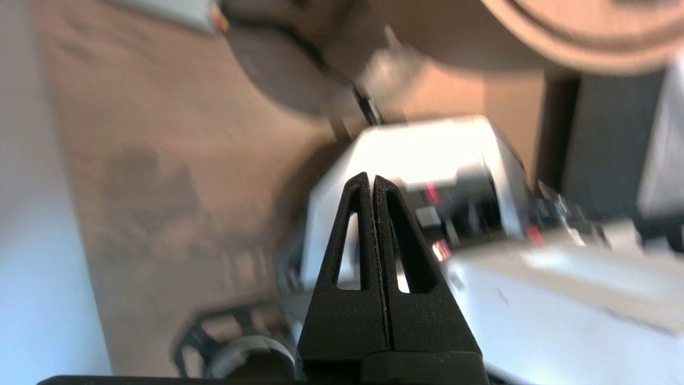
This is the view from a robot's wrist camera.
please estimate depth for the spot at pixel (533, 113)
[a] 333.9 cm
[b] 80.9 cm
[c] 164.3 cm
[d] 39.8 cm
[d] 39.8 cm
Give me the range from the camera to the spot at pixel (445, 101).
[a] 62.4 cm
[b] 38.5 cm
[b] 38.5 cm
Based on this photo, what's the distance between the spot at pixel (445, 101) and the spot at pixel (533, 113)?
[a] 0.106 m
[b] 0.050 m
[a] 0.106 m
